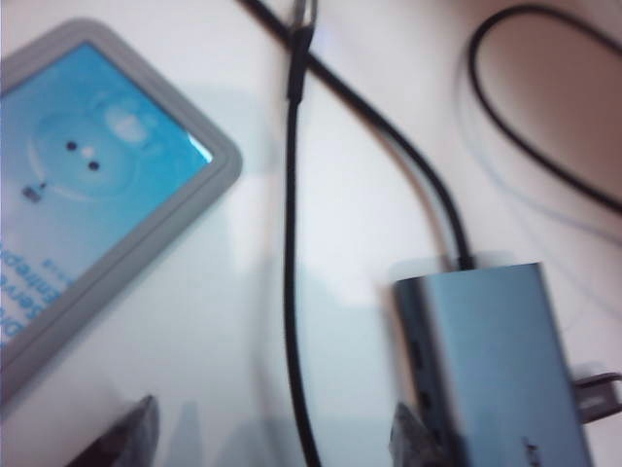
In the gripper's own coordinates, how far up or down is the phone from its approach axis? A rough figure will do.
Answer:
To line the gripper up with the phone in its own frame, it must move 3 cm up.
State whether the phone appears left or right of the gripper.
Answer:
From the hand's current position, the phone is to the left.
